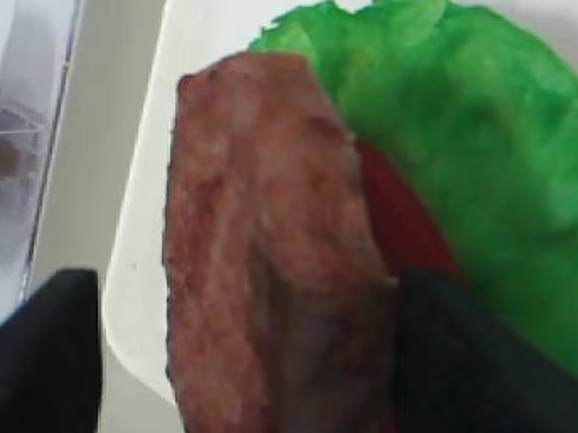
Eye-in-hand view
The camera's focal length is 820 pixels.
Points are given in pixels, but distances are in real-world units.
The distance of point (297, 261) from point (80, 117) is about fourteen centimetres.
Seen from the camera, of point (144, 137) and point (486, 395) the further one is point (144, 137).
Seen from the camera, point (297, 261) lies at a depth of eleven centimetres.
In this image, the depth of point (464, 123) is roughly sixteen centimetres.
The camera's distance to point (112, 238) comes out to twenty-five centimetres.
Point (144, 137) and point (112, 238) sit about three centimetres from each other.
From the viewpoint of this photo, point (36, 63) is twenty-seven centimetres away.
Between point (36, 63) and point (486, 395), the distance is twenty-two centimetres.
